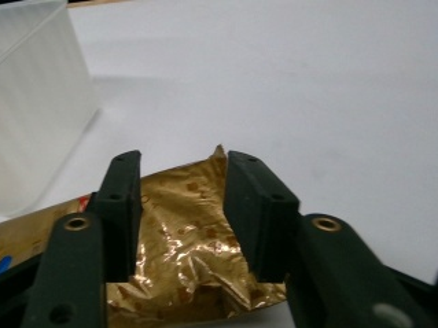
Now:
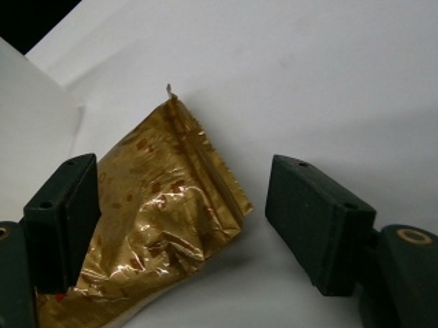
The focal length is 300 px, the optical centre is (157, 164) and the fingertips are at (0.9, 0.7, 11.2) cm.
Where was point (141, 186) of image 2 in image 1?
[194, 226]
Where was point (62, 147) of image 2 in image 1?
[68, 138]
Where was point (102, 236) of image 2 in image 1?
[144, 255]
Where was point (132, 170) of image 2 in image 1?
[182, 207]
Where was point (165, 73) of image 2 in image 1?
[202, 126]
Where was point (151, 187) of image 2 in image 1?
[206, 231]
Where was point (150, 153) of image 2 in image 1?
[202, 198]
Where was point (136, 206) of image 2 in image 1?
[189, 242]
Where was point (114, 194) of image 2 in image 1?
[161, 221]
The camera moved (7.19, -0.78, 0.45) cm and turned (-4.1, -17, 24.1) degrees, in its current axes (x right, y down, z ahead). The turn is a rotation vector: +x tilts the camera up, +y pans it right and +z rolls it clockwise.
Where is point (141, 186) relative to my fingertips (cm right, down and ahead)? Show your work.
Match in image 1: (194, 226)
Lens distortion: small
With the camera's turn undone = (194, 226) rotated by (4.1, 17, -24.1) degrees = (308, 167)
Shift in x = 308 - 141 = 167 px
Pixels from centre = 308 - 157 = 151 px
Depth = (focal length × move right - pixels from centre × move ahead) / shift = (300 × 7.19 - 151 × 0.45) / 167 = (2157 - 67.95) / 167 = 2089.05 / 167 = 12.5 cm
Right of the camera = (x - centre x) × depth / focal length = (141 - 157) × 12.5 / 300 = -0.7 cm
Down from the camera = (y - centre y) × depth / focal length = (186 - 164) × 12.5 / 300 = 0.9 cm
Offset = (right, down, depth) - fingertips = (-0.7, 0.9, 12.5) - (0.9, 0.7, 11.2) = (-1.6, 0.2, 1.3) cm
Would closing now pinch that exact spot? maybe
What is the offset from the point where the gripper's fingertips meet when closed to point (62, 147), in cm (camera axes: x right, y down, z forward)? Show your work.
Match in image 1: (68, 138)
Lens distortion: small
With the camera's turn undone = (68, 138) rotated by (4.1, 17, -24.1) degrees = (150, 137)
Shift in x = 150 - 62 = 88 px
Pixels from centre = 150 - 157 = -7 px
Depth = (focal length × move right - pixels from centre × move ahead) / shift = (300 × 7.19 - (-7) × 0.45) / 88 = (2157 - (-3.15)) / 88 = 2160.15 / 88 = 24.5 cm
Right of the camera = (x - centre x) × depth / focal length = (62 - 157) × 24.5 / 300 = -7.8 cm
Down from the camera = (y - centre y) × depth / focal length = (147 - 164) × 24.5 / 300 = -1.4 cm
Offset = (right, down, depth) - fingertips = (-7.8, -1.4, 24.5) - (0.9, 0.7, 11.2) = (-8.7, -2.1, 13.3) cm
Would closing now pinch that exact spot? no
